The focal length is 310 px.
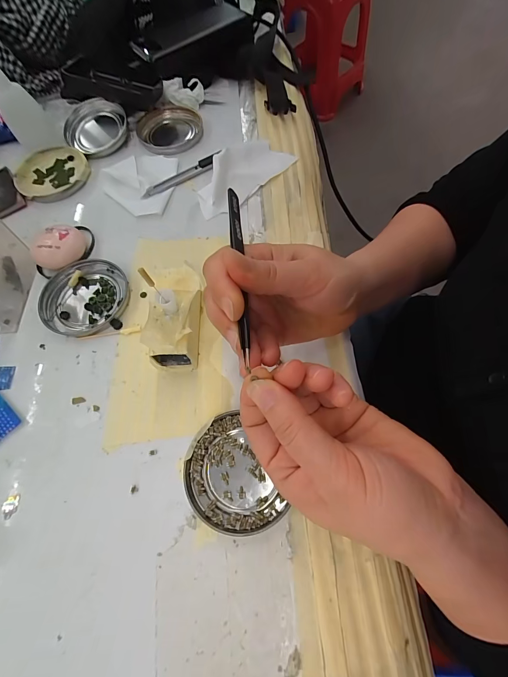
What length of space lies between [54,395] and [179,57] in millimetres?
427

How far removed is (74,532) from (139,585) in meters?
0.06

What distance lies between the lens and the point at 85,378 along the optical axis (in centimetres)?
26.1

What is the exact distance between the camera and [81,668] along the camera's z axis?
18.2 centimetres

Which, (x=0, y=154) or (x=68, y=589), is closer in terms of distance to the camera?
(x=68, y=589)

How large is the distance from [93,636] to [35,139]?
19.58 inches

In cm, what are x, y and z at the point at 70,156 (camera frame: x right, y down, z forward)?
(-21.8, -21.6, 37.5)

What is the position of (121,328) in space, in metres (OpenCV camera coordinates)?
(-0.117, -0.008, 0.275)

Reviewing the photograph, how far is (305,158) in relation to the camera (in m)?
0.35

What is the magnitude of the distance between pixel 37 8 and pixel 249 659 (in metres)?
0.75

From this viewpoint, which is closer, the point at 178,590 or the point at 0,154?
the point at 178,590

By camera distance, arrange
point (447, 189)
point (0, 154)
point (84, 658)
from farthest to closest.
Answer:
point (0, 154), point (447, 189), point (84, 658)

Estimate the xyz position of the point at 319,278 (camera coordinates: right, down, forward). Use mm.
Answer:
(39, -35, 183)

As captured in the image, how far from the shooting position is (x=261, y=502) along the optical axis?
21.1cm

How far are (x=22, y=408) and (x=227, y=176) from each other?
28.4cm

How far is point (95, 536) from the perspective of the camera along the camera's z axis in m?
0.21

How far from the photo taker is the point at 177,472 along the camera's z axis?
224 mm

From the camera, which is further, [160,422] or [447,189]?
[447,189]

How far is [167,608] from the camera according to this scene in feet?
0.63

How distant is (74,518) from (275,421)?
7.01 inches

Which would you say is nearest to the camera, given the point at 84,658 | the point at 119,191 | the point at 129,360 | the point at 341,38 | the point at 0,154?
the point at 84,658

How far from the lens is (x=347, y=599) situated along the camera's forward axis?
0.18 metres

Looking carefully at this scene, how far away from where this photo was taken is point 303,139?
1.173ft
